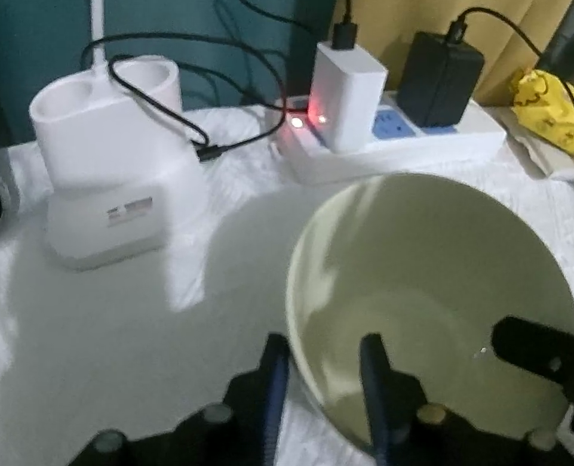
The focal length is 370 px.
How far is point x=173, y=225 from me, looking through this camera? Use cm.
19.9 centimeters

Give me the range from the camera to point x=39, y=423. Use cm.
12.5 centimeters

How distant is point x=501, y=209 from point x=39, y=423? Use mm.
235 millimeters

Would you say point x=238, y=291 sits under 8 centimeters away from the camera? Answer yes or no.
no

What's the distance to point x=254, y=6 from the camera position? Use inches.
8.1 inches

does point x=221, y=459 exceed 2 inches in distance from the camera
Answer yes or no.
yes

